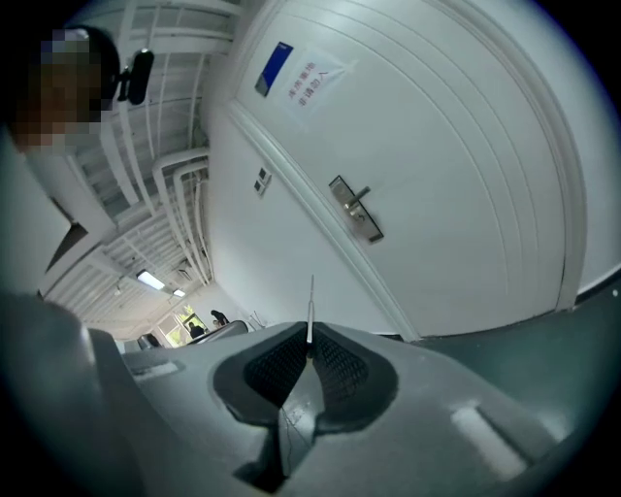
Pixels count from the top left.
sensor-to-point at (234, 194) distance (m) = 1.13
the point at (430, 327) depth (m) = 0.67
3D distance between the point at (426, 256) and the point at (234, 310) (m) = 5.29
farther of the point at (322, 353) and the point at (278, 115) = point at (278, 115)
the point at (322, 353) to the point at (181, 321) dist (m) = 6.52
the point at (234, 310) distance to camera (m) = 4.35
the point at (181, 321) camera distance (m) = 3.90
